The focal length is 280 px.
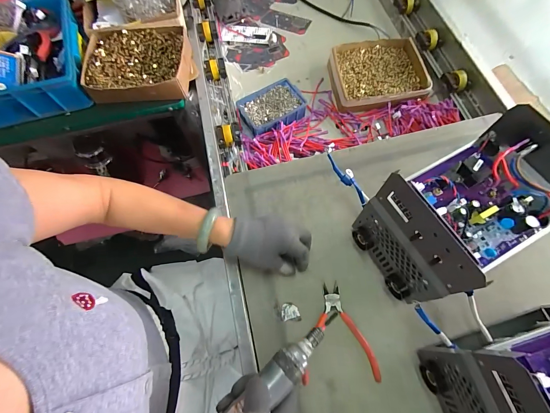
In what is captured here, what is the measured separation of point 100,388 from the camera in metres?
0.225

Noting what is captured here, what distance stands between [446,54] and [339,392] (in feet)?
2.669

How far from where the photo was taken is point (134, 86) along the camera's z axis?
23.24 inches

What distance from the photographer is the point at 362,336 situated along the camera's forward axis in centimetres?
42.7

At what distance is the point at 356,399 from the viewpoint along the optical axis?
0.399 metres

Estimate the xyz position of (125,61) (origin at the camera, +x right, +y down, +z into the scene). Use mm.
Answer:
(-336, -324, 624)

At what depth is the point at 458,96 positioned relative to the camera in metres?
0.661

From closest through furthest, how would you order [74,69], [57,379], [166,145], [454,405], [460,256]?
[57,379]
[460,256]
[454,405]
[74,69]
[166,145]

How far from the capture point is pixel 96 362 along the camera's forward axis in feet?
0.754

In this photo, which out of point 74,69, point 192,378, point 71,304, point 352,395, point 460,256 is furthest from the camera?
point 74,69

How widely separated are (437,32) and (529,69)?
22.3 centimetres

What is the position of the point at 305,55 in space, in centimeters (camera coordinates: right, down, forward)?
(8.5, -42.5, 78.4)

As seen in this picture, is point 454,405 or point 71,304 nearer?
point 71,304

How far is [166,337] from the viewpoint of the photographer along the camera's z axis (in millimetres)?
449

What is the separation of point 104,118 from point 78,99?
6.2 cm

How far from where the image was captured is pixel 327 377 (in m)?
0.409

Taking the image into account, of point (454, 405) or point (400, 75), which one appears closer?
point (454, 405)

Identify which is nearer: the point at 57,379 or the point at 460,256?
the point at 57,379

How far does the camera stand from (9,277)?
0.208 meters

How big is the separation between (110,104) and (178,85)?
0.174m

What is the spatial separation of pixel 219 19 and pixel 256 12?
120mm

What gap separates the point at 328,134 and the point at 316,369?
0.494 metres

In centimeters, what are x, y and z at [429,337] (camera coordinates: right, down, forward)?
(23.6, 20.0, 42.5)
